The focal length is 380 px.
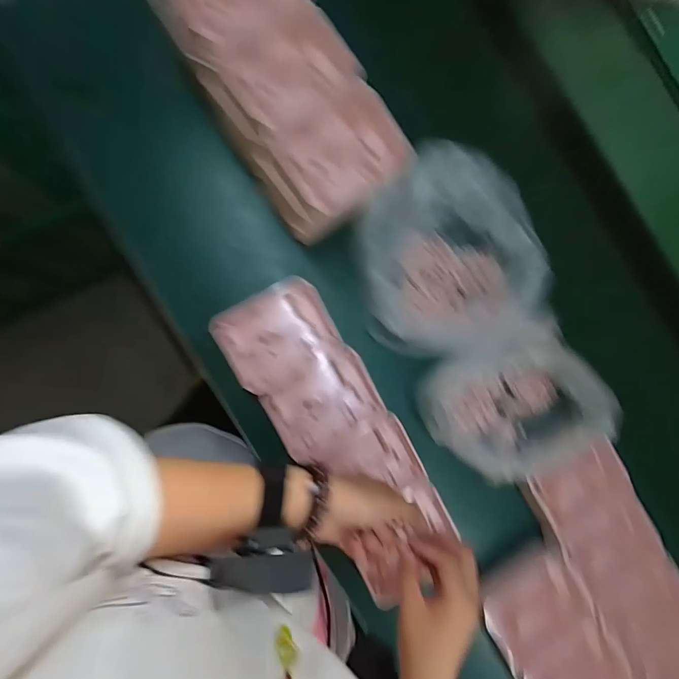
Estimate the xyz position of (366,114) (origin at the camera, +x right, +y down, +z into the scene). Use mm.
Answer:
(29, -240, 403)

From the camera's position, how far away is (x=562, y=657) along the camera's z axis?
478 millimetres

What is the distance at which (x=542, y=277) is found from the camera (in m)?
0.449

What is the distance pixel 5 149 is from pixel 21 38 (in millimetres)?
252

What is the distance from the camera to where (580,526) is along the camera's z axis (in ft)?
1.650

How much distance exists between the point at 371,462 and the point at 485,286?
0.278 m

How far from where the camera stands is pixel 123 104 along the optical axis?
50.0 centimetres

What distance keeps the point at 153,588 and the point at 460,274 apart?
1.533ft

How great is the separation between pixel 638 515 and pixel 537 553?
0.454 ft

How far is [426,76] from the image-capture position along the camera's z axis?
1.785 feet

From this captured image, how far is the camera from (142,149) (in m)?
0.536

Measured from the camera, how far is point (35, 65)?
423 millimetres

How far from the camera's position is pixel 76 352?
1117 millimetres

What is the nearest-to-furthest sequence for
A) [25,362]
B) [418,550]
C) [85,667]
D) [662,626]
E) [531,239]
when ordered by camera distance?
[85,667], [418,550], [531,239], [662,626], [25,362]

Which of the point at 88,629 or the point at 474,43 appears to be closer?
the point at 88,629

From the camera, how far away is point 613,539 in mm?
502

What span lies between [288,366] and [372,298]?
0.452ft

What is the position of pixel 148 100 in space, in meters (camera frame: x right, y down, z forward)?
(-0.261, -0.328, 0.517)

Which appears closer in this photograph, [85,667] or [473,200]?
[85,667]

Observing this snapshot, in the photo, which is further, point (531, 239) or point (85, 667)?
point (531, 239)

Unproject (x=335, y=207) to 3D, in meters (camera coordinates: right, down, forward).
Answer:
(-0.004, -0.141, 0.401)

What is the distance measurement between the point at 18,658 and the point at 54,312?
1165 millimetres

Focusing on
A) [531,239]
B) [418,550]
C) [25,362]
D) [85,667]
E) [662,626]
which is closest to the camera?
[85,667]
